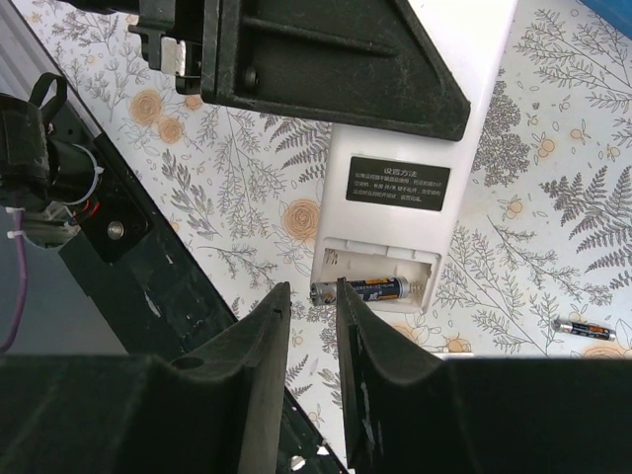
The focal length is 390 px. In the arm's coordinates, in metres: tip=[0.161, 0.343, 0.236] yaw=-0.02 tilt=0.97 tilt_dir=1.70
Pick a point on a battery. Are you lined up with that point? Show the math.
Battery: pixel (382, 288)
Spot straight below the gripper: (320, 289)
Offset right in the image: about 0.026 m
Offset up in the image: about 0.001 m
Image right, in the arm's axes = (cos(yaw), sin(yaw)) = (cos(-0.02), sin(-0.02)) = (1.000, -0.020)
Image up, in the arm's axes = (-sin(yaw), cos(yaw)) = (0.020, 1.000)
Move = offset right * image right + offset up * image up = 0.026 * (1.000, -0.020) + 0.001 * (0.020, 1.000) = (0.026, 0.000) m
Goal = tip + move = (0.161, 0.343) + (0.026, 0.000) = (0.187, 0.343) m
Distance to move = sqrt(0.026^2 + 0.000^2) = 0.026 m
Lined up (within 0.02 m)? 0.026 >= 0.02, so no
